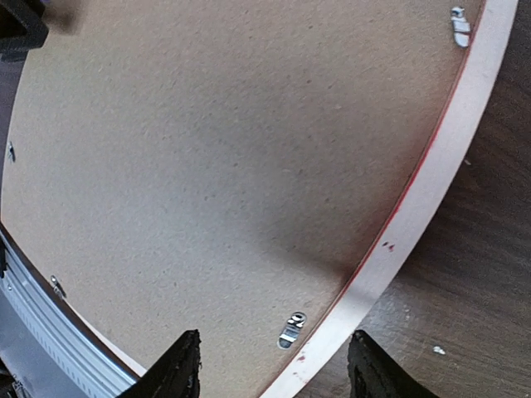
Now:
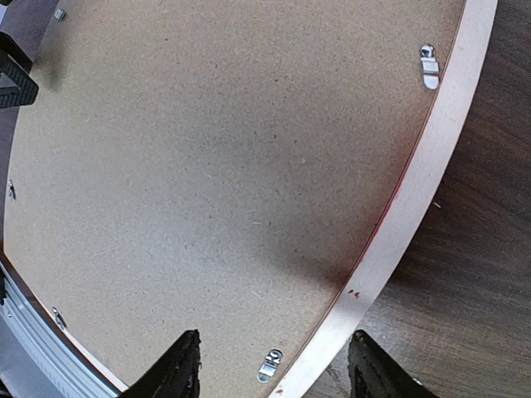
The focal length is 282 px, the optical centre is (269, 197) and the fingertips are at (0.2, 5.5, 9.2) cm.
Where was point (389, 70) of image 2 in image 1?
[421, 26]
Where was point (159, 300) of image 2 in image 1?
[168, 264]
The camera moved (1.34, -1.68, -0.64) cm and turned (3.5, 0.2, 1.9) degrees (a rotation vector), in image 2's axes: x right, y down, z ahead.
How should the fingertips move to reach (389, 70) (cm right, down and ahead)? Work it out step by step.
Same point in image 1: (421, 26)
Lens distortion: too large to triangulate
Depth by eye ≈ 11.3 cm
Right of the camera ≈ 5.5 cm
Down from the camera ≈ -5.9 cm
From the fingertips = (right, down, depth) − fingertips = (5.5, -5.9, 11.3) − (0.2, 5.5, 9.2) = (5.3, -11.4, 2.1) cm
Would closing now pinch that exact spot? no
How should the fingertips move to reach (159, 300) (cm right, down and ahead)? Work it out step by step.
Same point in image 1: (168, 264)
Lens distortion: too large to triangulate
Depth by eye ≈ 16.2 cm
Right of the camera ≈ -7.0 cm
Down from the camera ≈ 6.6 cm
From the fingertips = (right, down, depth) − fingertips = (-7.0, 6.6, 16.2) − (0.2, 5.5, 9.2) = (-7.2, 1.1, 7.0) cm
Would closing now pinch that exact spot? no
